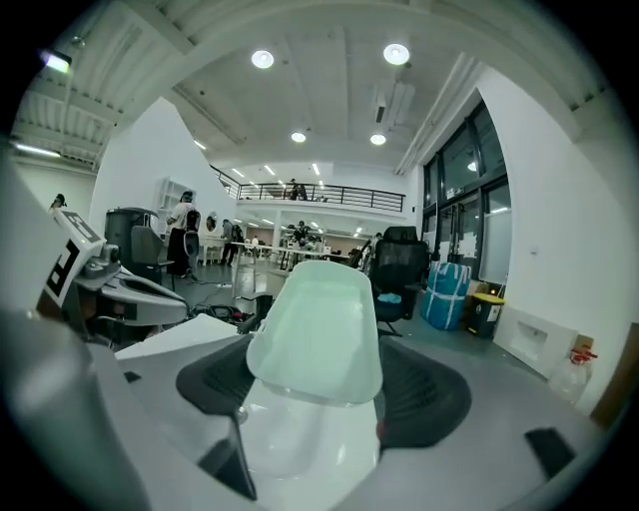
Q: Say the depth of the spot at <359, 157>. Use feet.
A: 17.3ft
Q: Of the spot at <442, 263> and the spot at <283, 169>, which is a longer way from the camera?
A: the spot at <283, 169>
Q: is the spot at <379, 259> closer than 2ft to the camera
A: no
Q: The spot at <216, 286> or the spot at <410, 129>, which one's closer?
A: the spot at <216, 286>
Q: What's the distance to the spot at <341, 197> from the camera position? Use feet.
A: 18.5ft
